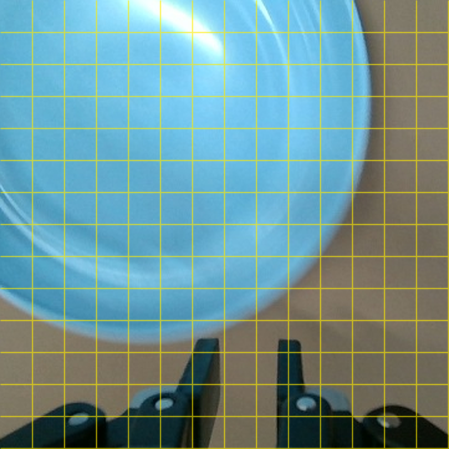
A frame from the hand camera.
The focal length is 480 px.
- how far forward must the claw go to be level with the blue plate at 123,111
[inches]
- about 2 inches
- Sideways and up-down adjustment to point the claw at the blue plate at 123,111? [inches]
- left 2 inches, up 4 inches
